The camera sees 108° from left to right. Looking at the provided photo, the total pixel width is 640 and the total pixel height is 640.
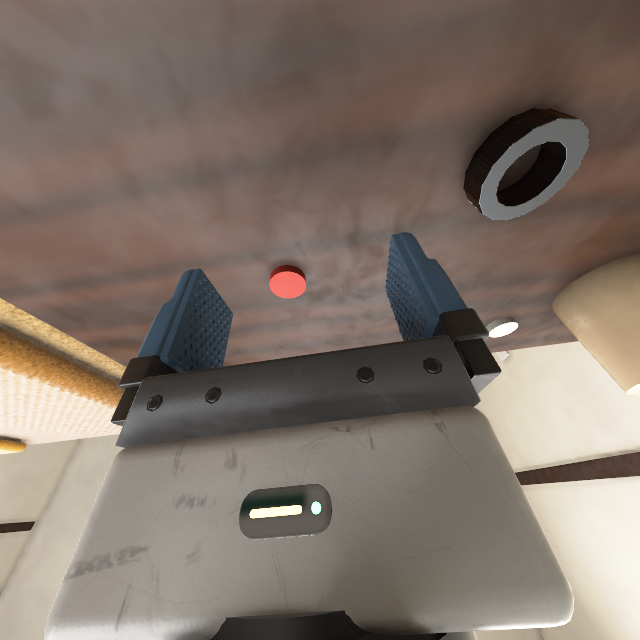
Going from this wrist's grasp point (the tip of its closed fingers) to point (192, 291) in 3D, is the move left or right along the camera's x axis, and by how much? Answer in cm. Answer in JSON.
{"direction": "left", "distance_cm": 4.9}

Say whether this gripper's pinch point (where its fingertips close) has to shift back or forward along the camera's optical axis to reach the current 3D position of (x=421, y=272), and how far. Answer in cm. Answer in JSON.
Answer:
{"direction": "back", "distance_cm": 3.8}

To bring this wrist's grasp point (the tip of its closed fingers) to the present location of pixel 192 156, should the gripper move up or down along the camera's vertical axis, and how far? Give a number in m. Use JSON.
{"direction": "up", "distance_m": 0.065}

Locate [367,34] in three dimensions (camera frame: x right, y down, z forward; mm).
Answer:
(20, -118, 96)

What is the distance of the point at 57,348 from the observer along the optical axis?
2.314 ft

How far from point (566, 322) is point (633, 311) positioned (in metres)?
0.052

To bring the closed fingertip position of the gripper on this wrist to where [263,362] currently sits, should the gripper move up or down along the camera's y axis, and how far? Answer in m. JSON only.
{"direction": "down", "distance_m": 0.035}

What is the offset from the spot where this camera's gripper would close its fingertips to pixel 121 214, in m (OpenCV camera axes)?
(-0.113, -0.043, 0.016)

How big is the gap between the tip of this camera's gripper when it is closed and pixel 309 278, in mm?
70

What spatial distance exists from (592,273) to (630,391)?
0.344ft

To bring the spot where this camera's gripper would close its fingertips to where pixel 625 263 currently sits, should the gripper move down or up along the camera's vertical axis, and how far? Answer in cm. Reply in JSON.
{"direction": "up", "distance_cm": 2.6}

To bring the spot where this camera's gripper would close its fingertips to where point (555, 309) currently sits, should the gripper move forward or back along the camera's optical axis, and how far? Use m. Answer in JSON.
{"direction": "forward", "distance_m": 0.119}

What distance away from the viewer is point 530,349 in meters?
1.294

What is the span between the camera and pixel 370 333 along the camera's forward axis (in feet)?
0.888

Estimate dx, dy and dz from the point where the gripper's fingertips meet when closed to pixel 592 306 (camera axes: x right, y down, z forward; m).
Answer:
(0.256, 0.010, 0.081)

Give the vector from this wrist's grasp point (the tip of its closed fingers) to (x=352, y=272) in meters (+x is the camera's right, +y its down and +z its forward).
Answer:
(0.038, -0.018, 0.067)

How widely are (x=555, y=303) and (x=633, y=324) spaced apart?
62mm

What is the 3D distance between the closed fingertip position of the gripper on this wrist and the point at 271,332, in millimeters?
138

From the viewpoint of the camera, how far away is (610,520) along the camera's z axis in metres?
1.006

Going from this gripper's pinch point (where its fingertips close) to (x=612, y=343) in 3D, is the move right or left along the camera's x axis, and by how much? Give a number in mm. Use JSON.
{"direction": "right", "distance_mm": 258}
